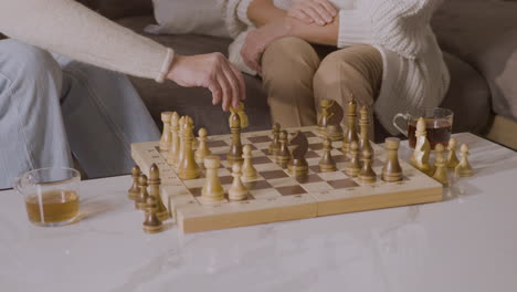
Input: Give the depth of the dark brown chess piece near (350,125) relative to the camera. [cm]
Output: 172.4
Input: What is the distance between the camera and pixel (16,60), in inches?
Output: 73.2
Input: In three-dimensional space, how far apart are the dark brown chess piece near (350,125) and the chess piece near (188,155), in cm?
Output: 29.4
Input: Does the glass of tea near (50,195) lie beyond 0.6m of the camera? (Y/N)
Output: Y.
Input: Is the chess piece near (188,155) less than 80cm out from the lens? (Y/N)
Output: N.
